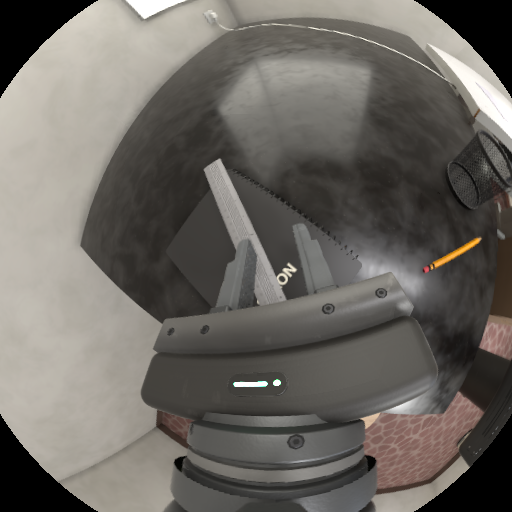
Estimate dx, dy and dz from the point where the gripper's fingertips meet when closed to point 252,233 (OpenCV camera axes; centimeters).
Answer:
(-1.9, -1.3, 5.0)

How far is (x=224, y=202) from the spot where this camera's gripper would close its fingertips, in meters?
0.10

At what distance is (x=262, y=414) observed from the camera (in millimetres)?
36

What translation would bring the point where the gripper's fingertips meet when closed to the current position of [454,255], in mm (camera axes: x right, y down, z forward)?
(239, 12, -23)

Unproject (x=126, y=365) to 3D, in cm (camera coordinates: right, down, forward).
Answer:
(-69.7, 59.0, 67.3)

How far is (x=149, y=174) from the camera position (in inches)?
11.88

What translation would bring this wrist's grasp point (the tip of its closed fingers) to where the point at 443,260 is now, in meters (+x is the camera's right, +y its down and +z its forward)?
(0.215, 0.018, -0.016)

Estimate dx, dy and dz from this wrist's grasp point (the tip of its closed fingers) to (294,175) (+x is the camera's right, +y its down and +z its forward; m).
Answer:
(0.034, -0.091, 0.060)

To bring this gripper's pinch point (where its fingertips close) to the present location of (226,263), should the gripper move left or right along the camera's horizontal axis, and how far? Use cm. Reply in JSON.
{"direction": "left", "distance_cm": 5.0}

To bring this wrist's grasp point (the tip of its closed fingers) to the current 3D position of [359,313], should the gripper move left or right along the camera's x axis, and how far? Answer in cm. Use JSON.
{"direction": "right", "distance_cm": 1.9}

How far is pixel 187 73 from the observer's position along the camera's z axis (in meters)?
0.37

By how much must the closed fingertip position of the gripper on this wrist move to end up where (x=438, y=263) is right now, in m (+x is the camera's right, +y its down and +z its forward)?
(0.205, 0.022, -0.014)

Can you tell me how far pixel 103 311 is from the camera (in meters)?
0.53

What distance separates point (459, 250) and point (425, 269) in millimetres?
74

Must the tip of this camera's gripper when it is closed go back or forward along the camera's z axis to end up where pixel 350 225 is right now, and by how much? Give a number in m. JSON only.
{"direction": "forward", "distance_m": 0.033}

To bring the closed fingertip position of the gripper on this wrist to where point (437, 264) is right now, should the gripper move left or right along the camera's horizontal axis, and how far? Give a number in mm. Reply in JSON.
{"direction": "right", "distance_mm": 204}

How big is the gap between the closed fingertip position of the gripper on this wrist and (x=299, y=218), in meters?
0.06

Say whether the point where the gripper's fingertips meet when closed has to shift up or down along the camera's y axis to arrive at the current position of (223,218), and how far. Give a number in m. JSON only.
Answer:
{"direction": "up", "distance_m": 0.034}
